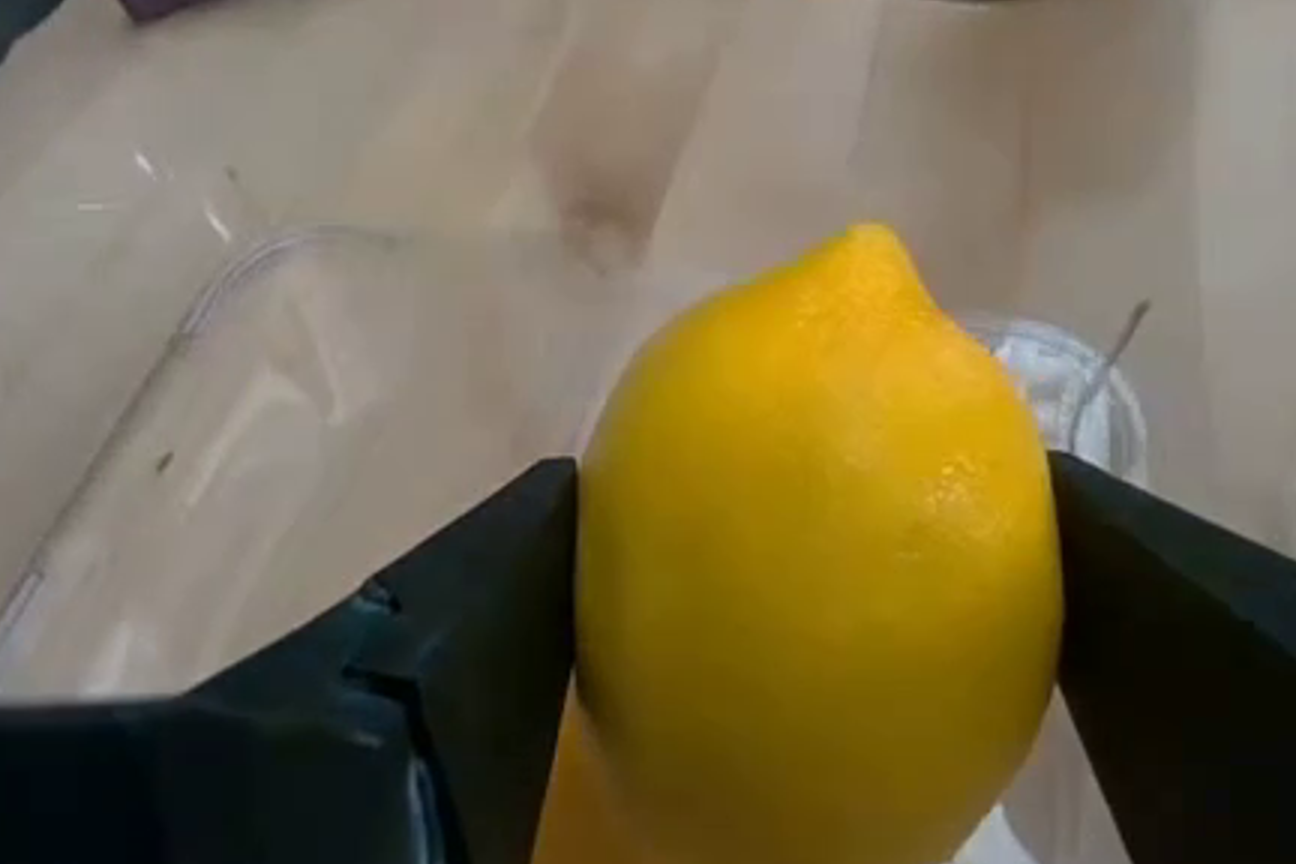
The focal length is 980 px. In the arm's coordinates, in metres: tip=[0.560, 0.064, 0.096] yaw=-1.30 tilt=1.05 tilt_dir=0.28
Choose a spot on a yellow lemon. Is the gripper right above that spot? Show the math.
Yellow lemon: at (826, 553)
Where the gripper would land: (791, 513)
Gap right in the image ≈ 0.001 m
Gap up in the image ≈ -0.018 m
Image right, in the arm's axes = (cos(yaw), sin(yaw)) = (cos(-1.30), sin(-1.30)) = (0.267, -0.964)
Image up, in the arm's axes = (-sin(yaw), cos(yaw)) = (0.964, 0.267)
Move = gap right * image right + gap up * image up = 0.001 * (0.267, -0.964) + (-0.018) * (0.964, 0.267) = (-0.017, -0.006) m
Goal = tip + move = (0.560, 0.064) + (-0.017, -0.006) = (0.543, 0.058) m
Distance to move = sqrt((-0.017)^2 + (-0.006)^2) = 0.018 m
Lined up (within 0.02 m)? 0.018 < 0.02, so yes
